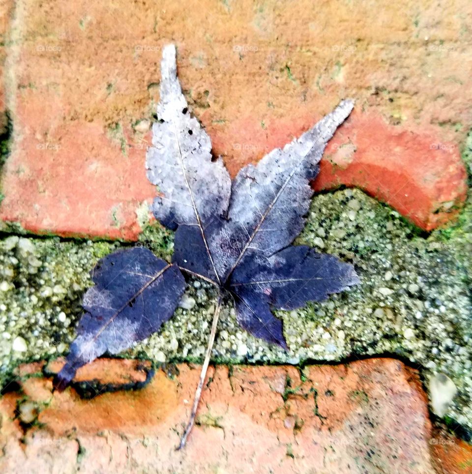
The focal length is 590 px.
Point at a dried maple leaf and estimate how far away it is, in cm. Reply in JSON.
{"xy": [214, 236], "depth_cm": 9.7}
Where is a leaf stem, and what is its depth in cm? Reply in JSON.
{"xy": [202, 375], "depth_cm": 9.9}
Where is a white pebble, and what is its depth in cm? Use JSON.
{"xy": [441, 393], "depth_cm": 9.6}
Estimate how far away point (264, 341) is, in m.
0.101
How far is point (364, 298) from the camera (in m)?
0.101
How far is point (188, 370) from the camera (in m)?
0.100
